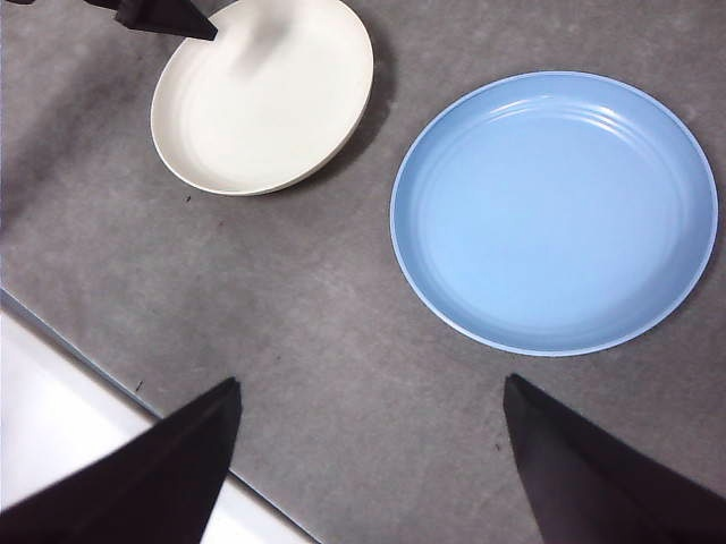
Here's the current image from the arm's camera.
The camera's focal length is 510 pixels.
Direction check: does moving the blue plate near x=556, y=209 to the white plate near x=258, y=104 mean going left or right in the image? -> Left.
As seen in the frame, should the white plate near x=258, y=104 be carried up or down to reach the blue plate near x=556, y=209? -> Down.
